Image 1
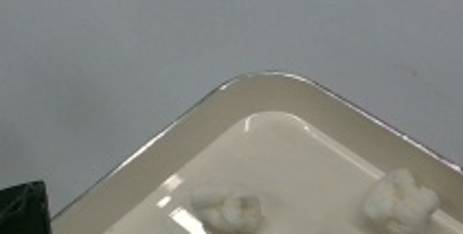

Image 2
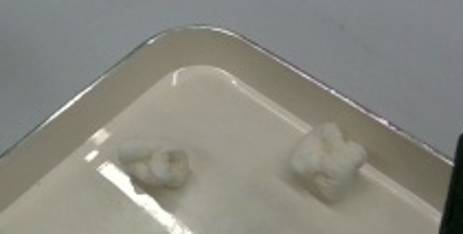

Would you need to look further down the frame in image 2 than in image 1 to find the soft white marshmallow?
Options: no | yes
no
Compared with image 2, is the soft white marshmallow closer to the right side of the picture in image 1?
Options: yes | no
yes
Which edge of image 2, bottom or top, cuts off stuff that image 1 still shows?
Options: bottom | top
top
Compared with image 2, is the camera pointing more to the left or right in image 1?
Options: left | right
left
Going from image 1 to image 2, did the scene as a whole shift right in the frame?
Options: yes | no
no
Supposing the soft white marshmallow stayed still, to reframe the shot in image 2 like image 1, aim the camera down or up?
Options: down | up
up
